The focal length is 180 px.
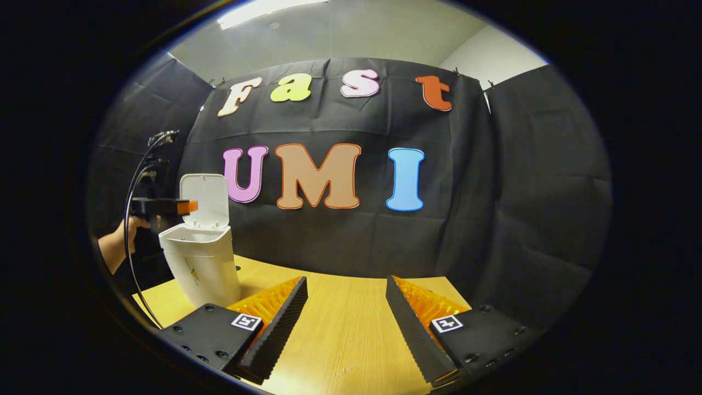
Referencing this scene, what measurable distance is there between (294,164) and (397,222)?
0.507 metres

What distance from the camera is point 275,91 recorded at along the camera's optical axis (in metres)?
0.672

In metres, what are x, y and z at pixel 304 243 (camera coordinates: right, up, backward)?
(-0.181, -0.144, -0.769)

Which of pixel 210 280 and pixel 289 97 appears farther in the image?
pixel 289 97

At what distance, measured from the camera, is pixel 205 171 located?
0.724 metres

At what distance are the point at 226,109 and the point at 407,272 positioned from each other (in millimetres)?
1334

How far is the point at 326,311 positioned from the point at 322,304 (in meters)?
0.041

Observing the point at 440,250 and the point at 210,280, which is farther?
the point at 440,250

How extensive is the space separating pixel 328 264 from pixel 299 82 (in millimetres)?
1036

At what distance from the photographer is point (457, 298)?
562 millimetres

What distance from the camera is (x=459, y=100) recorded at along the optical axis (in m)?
0.615

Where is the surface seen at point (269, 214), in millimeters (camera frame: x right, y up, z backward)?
(-345, 3, -761)

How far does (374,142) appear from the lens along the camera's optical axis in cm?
67.4

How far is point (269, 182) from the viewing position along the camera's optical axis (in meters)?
0.737

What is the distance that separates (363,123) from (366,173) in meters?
0.243

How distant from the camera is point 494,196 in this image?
665 mm

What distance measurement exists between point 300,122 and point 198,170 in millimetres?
628

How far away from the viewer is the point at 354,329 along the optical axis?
1.385 feet

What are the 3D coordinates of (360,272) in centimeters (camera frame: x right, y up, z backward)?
(6.6, -29.2, -77.0)

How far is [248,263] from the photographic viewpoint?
0.772 m
